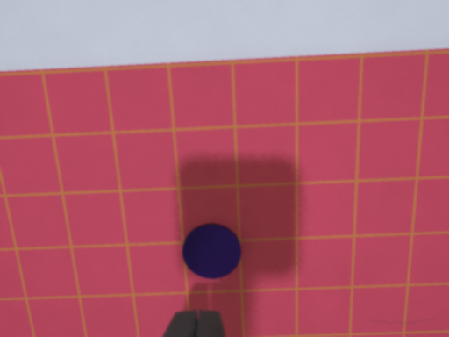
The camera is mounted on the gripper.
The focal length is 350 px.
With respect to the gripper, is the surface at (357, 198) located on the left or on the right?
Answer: Right
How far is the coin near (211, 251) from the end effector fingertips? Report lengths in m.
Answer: 0.040 m
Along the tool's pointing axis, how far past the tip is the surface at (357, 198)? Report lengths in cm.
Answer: 4.2 cm
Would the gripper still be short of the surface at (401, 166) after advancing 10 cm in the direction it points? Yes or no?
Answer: No
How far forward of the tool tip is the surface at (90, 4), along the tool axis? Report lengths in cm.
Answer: 4.7 cm
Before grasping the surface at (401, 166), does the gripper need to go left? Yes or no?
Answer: No
